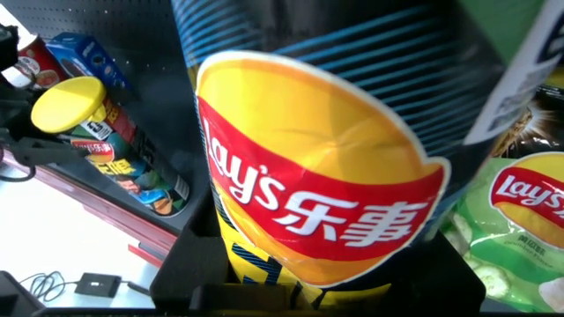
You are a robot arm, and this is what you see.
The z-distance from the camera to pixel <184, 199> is 42.5 cm.
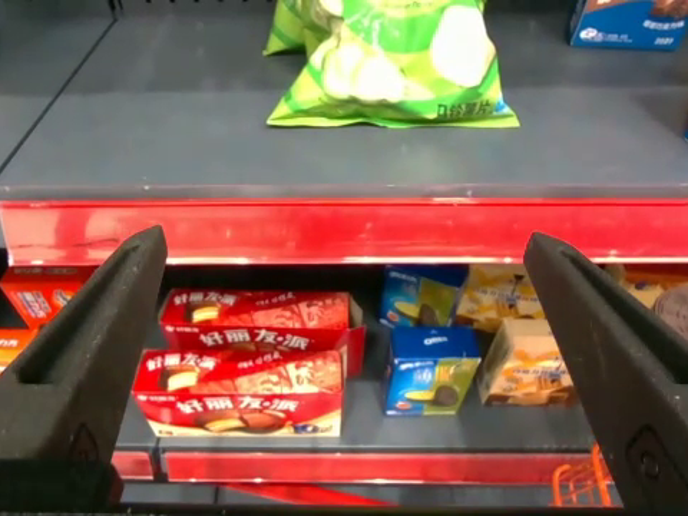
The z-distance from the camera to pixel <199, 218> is 28.2 cm.
